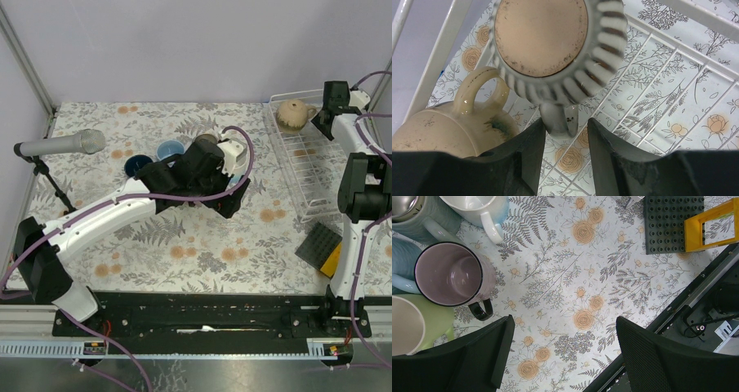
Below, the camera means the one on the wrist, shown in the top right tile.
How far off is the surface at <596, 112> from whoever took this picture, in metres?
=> It's roughly 0.221 metres from the lens.
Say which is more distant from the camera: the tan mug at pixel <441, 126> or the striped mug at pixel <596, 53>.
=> It would be the tan mug.
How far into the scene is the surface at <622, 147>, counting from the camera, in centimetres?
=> That's 8.3 centimetres.
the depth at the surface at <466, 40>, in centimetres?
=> The depth is 26.2 centimetres.
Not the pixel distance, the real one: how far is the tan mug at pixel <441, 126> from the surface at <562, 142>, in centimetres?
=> Roughly 14.3 centimetres.
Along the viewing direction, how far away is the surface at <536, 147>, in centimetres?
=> It's about 10.5 centimetres away.
